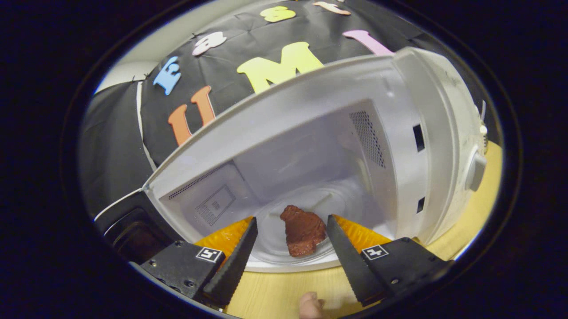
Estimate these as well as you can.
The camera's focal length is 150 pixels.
As for the spot at pixel 212,74 and the spot at pixel 180,153, the farther away is the spot at pixel 212,74.
Along the camera's viewing axis, the spot at pixel 175,195 is 15.9 cm out.
The depth of the spot at pixel 372,250 is 6.3 cm.
